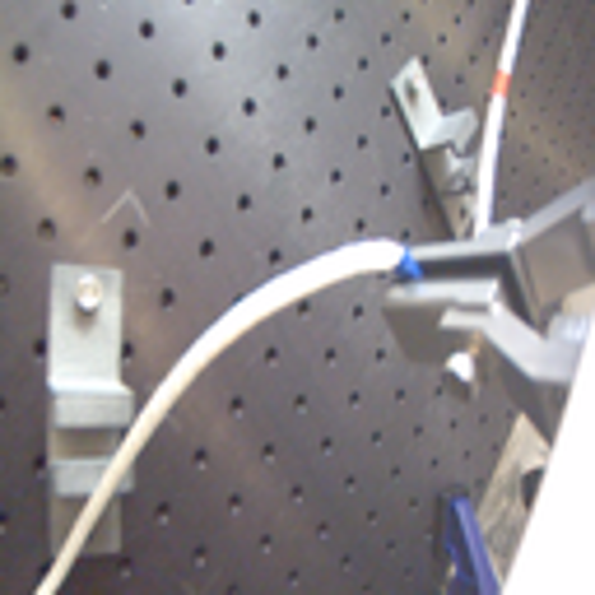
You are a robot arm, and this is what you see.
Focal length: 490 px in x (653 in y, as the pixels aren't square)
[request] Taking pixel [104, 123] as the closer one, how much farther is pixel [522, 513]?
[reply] 18 in
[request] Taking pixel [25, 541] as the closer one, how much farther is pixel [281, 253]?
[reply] 3 in
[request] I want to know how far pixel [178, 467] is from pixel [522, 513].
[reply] 24 in
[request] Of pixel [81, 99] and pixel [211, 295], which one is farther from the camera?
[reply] pixel [211, 295]
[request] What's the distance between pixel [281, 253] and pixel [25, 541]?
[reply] 6 in
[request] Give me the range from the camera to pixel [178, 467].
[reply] 8 in
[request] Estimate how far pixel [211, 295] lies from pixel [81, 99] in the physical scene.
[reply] 3 in
